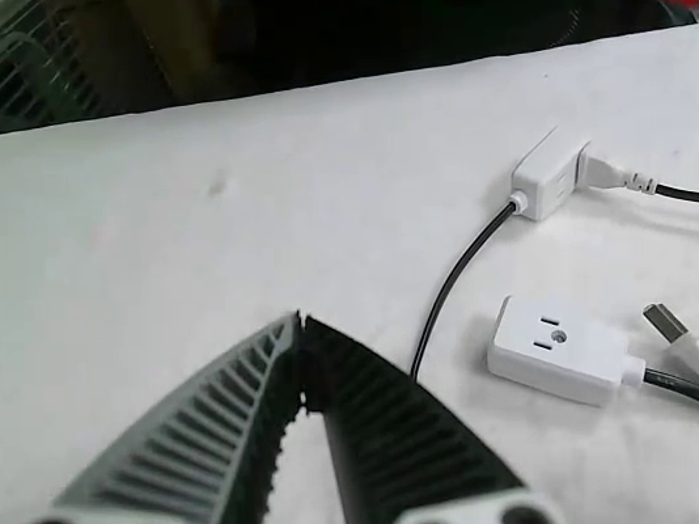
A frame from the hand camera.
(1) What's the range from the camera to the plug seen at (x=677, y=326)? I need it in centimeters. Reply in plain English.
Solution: The camera is separated from the plug seen at (x=677, y=326) by 22.8 centimeters.
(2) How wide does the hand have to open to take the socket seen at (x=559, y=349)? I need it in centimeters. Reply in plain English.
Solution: Edge to edge, the socket seen at (x=559, y=349) spans 3.4 centimeters.
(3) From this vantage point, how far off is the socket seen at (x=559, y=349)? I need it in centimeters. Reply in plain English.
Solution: The distance between the lens and the socket seen at (x=559, y=349) is 22.7 centimeters.
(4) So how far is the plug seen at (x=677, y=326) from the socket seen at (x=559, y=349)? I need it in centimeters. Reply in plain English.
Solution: The socket seen at (x=559, y=349) lies at a distance from the plug seen at (x=677, y=326) of about 4.6 centimeters.
